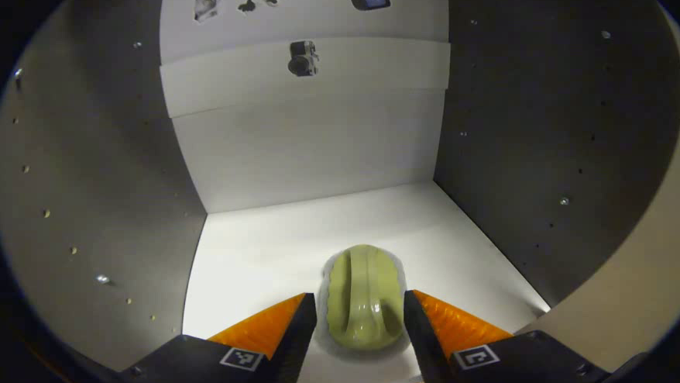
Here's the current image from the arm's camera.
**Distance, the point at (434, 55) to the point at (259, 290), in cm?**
~37.2 cm

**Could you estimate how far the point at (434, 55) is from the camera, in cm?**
~25.8 cm

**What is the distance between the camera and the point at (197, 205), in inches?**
~12.0 in

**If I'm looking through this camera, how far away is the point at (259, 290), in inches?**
~8.7 in

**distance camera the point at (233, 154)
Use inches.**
~11.3 in

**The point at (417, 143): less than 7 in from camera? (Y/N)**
N

